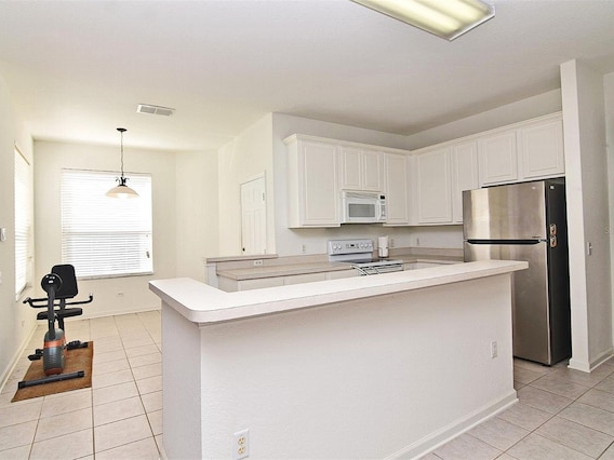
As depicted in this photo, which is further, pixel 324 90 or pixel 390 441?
pixel 324 90

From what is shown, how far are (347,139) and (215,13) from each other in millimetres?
2750

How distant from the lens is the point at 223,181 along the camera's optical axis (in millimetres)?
5725

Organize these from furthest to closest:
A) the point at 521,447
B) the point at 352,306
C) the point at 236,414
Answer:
the point at 521,447
the point at 352,306
the point at 236,414

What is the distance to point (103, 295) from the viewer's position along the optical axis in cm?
543

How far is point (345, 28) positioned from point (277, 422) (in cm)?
244

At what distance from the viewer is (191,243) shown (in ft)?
19.8

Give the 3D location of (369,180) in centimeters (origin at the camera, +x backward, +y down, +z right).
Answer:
(-446, -62, 78)

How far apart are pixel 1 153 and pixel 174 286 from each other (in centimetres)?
269

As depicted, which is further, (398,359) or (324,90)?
(324,90)

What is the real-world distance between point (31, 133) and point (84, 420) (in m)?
4.04

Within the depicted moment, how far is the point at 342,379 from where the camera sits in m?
1.65

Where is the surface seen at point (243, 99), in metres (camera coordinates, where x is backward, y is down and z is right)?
(-3.70, -1.37, -0.67)

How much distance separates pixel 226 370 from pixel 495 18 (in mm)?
2730

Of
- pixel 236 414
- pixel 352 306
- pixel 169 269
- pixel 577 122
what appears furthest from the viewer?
pixel 169 269

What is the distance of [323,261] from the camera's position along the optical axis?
14.5ft

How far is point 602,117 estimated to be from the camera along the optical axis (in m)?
3.45

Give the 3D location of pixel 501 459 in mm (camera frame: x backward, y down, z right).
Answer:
(-1918, 1229, 1036)

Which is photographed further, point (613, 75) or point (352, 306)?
point (613, 75)

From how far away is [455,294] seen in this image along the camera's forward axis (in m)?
2.16

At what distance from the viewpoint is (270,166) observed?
4.14 m

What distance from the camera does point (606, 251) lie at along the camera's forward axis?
344 cm

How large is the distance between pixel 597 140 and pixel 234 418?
3.91 meters
